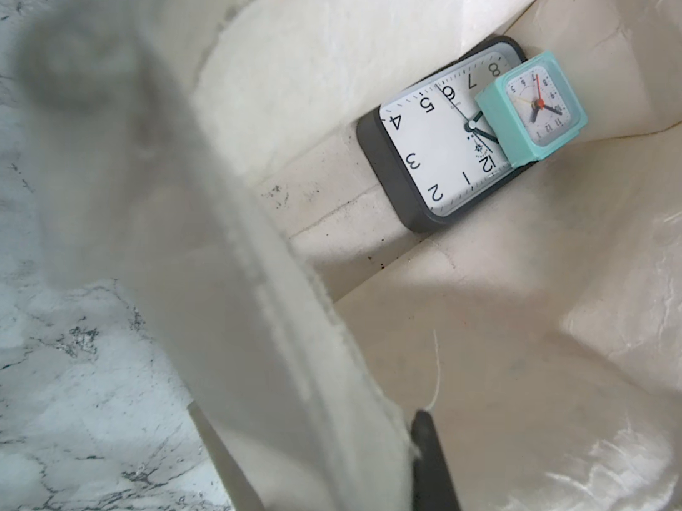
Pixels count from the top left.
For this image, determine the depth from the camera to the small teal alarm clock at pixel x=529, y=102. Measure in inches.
11.7
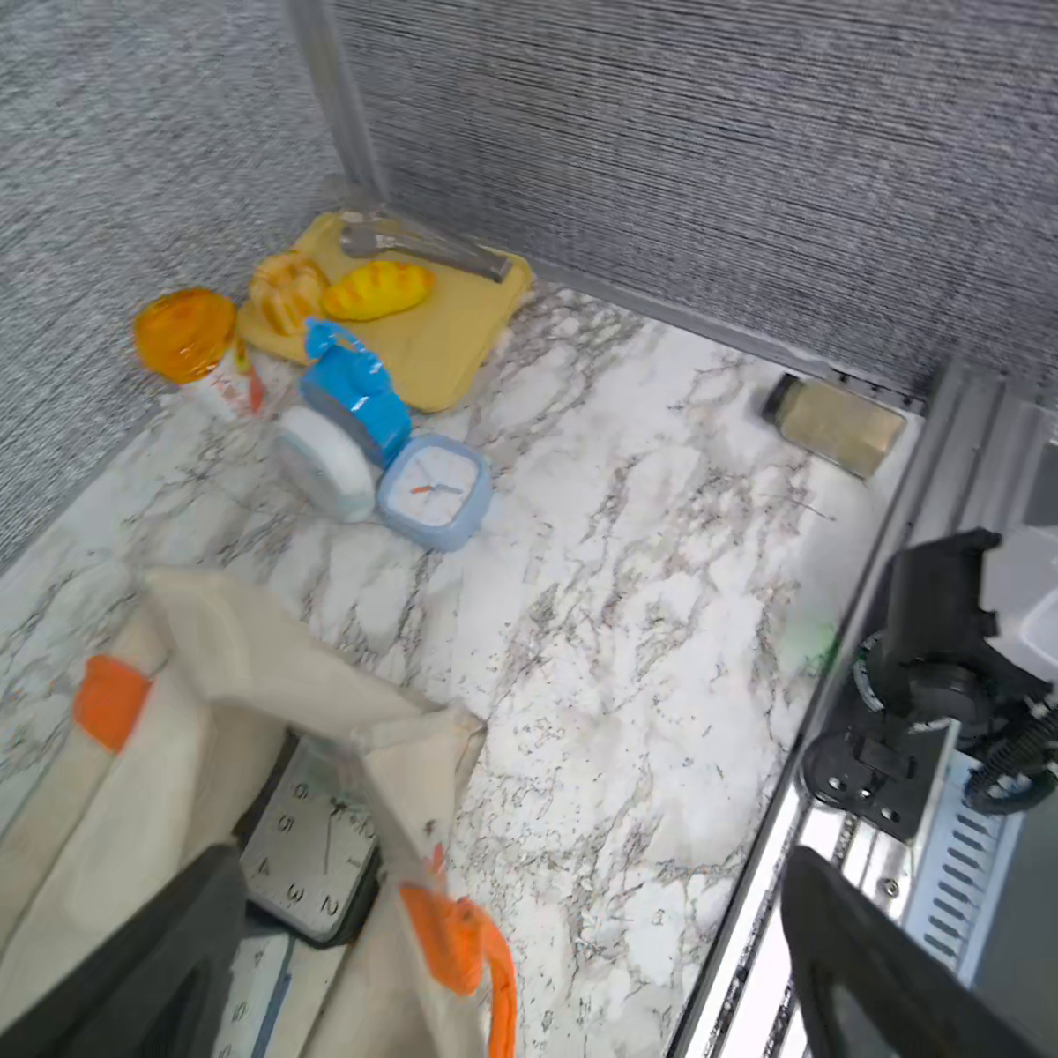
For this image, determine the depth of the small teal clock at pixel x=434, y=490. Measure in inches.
20.8
